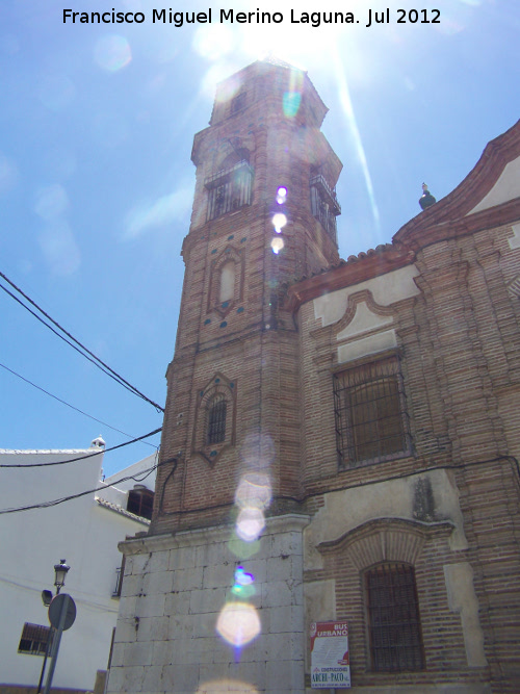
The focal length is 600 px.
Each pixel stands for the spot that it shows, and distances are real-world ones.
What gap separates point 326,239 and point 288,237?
199 cm

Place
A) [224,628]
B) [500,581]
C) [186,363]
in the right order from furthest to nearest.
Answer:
[186,363]
[224,628]
[500,581]

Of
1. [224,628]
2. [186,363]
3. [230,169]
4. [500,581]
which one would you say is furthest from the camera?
[230,169]

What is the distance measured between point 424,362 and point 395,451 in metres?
1.59

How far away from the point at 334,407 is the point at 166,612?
179 inches

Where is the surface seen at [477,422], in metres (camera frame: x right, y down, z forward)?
(3.24, 1.13, 8.86)

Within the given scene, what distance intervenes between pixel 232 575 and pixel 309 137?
40.3 ft

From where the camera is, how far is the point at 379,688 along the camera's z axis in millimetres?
8008

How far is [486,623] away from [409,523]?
5.39ft

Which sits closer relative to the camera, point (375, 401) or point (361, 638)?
point (361, 638)

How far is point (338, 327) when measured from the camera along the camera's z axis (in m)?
11.5

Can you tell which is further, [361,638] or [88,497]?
[88,497]

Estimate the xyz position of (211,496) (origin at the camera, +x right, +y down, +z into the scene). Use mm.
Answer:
(-892, 2763, 11008)

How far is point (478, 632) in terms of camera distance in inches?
298

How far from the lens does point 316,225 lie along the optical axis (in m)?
15.3

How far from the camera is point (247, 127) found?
675 inches

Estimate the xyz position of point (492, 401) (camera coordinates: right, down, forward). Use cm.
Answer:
(349, 81, 897)

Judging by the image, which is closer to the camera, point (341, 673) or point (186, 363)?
point (341, 673)

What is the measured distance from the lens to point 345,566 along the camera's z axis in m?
9.10

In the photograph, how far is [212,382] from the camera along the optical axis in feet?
41.2

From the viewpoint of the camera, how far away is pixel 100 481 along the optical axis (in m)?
20.7

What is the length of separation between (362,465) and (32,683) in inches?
498

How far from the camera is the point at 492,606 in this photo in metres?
7.54
